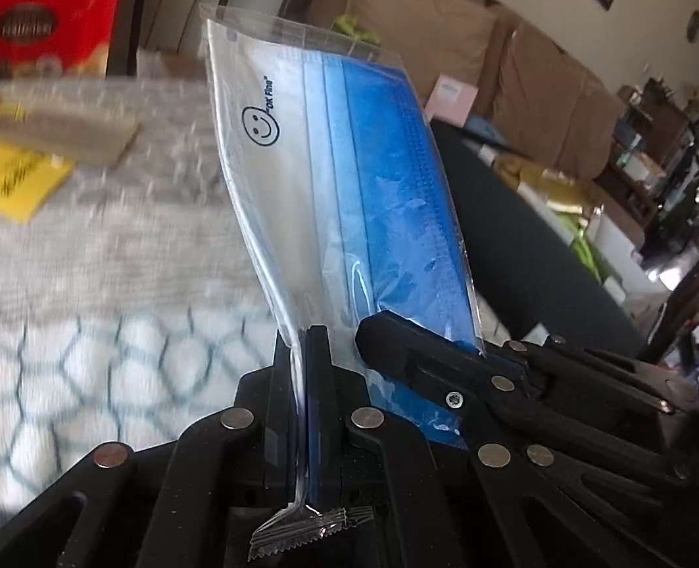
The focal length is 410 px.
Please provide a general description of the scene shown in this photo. A black mechanical gripper holds a clear plastic packet containing a pleated item in white and shades of blue. Behind it is a pale fabric surface with other packets lying on it. Brown upholstered seating and assorted household items are visible in the background.
The point at (2, 113) from the grey flat packet at (67, 127), distance? No need to be exact. Close to 74 millimetres.
What's the camera's distance to the grey flat packet at (67, 127)? No need to be exact. 258 millimetres or so.
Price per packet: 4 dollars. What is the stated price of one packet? The stated price of one packet is 4 dollars.
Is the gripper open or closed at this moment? Closed on an object
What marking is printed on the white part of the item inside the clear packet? A smiley face with small lettering
How far off is the point at (333, 246) from whoever took this picture? No need to be exact. Approximately 143 millimetres.
